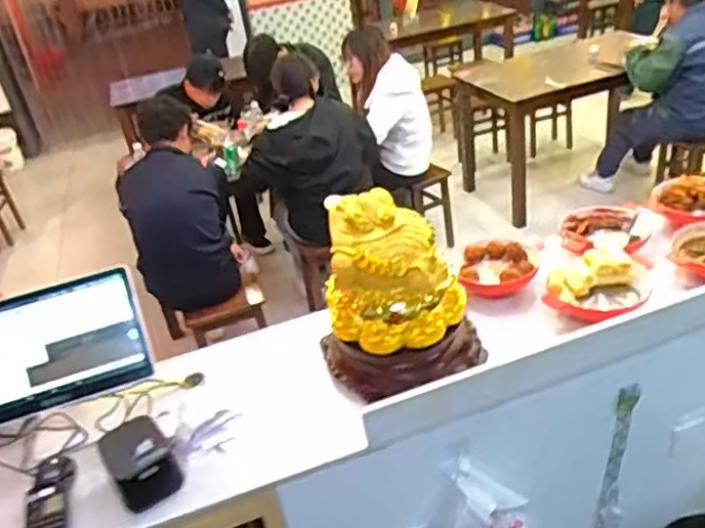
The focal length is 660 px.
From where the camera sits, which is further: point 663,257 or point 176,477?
point 663,257

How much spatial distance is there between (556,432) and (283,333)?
0.673m

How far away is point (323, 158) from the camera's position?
2.559 meters

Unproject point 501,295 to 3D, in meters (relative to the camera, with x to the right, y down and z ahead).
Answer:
(0.337, 0.071, 1.487)

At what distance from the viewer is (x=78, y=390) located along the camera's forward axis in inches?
50.02

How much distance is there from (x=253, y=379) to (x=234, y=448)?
0.235 m

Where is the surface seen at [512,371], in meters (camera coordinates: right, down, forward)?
(0.310, 0.209, 1.271)

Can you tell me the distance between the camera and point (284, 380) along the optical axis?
59.42 inches

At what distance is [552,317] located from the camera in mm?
1428

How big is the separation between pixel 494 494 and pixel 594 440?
0.847ft

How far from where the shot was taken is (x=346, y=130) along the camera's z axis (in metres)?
2.667

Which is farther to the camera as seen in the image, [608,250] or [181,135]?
[181,135]

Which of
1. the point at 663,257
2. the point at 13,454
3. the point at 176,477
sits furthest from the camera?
the point at 663,257

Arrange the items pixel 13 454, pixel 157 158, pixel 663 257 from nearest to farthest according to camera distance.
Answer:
pixel 13 454, pixel 663 257, pixel 157 158

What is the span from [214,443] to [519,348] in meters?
0.651

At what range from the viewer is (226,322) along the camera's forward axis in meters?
2.669

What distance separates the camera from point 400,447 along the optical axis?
1233 mm

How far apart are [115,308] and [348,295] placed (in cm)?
45.9

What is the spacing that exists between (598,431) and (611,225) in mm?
525

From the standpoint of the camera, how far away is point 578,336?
1288 mm

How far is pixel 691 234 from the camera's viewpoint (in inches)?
61.28

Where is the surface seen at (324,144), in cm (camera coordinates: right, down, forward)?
(-10.9, -46.3, 254.4)

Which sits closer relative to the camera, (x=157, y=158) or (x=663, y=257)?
(x=663, y=257)
